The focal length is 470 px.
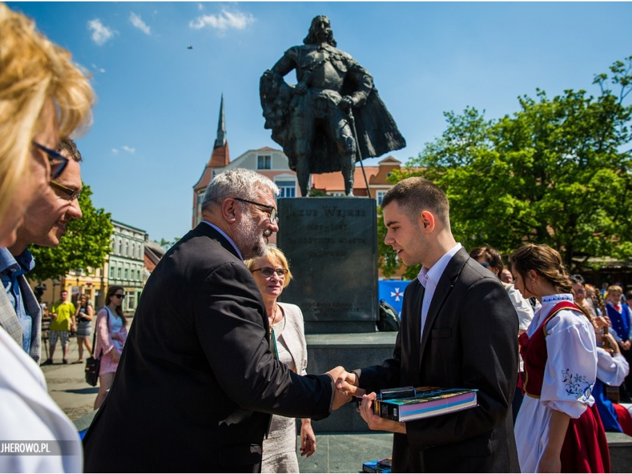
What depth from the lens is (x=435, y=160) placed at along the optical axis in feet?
103

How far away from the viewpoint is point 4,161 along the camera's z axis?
790mm

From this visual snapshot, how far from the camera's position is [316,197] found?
6.88m

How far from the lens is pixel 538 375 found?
3.01 meters

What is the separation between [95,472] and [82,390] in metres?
8.53

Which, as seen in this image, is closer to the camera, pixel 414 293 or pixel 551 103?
pixel 414 293

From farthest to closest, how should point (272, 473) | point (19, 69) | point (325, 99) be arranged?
point (325, 99) > point (272, 473) > point (19, 69)

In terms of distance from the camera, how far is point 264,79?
804 centimetres

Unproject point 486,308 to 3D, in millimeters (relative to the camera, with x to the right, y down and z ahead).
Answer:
(689, 287, 1905)

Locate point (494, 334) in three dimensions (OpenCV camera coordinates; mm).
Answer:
(705, 386, 1867)

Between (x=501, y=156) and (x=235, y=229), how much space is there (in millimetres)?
26324

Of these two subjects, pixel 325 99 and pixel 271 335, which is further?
pixel 325 99

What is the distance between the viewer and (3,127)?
0.80 meters

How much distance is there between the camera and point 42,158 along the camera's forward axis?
92cm

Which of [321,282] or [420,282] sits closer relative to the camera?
[420,282]

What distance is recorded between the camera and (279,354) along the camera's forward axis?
3245mm

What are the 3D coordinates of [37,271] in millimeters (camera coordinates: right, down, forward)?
(-17794, 2207, 30026)

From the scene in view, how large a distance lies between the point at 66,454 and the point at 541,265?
3086mm

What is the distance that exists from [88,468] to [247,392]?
0.72m

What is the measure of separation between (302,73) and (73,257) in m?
29.4

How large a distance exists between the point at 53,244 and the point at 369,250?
4882 mm

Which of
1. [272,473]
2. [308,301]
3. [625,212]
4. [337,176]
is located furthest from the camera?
[337,176]

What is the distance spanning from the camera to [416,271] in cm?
3053
